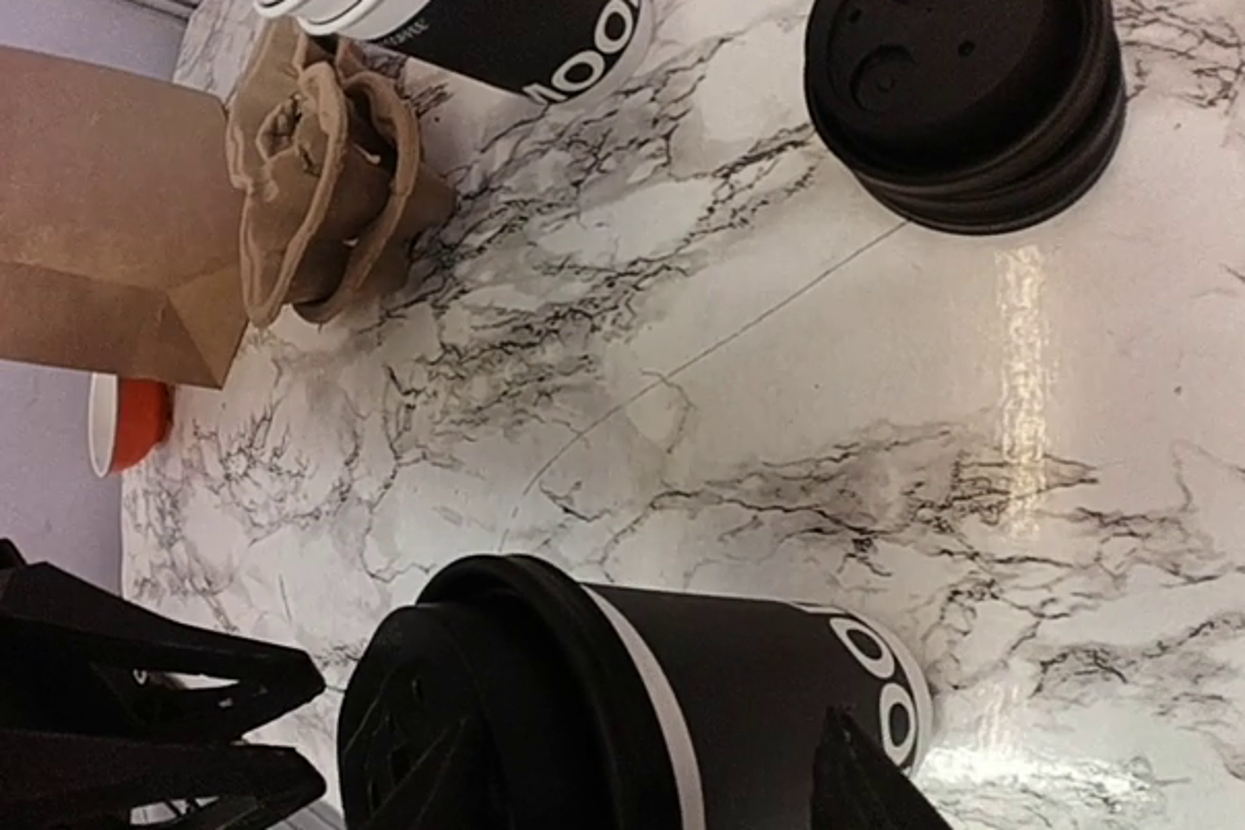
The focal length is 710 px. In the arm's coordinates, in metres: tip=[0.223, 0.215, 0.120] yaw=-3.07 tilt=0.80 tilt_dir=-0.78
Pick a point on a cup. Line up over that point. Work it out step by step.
Cup: pixel (703, 731)
Spot straight below the gripper: (651, 755)
Error right in the picture ≈ 0.001 m
Error up in the picture ≈ 0.000 m
Picture right, in the arm's axes = (cos(yaw), sin(yaw)) = (cos(-3.07), sin(-3.07)) = (-0.997, -0.072)
Picture up, in the arm's axes = (-sin(yaw), cos(yaw)) = (0.072, -0.997)
Move = error right × picture right + error up × picture up = 0.001 × (-0.997, -0.072) + 0.000 × (0.072, -0.997) = (-0.001, 0.000) m
Goal = tip + move = (0.223, 0.215) + (-0.001, 0.000) = (0.222, 0.215) m
Distance to move = √((-0.001)² + 0.000²) = 0.001 m
Lined up to begin with (within 0.02 m)? 0.001 < 0.02, so yes
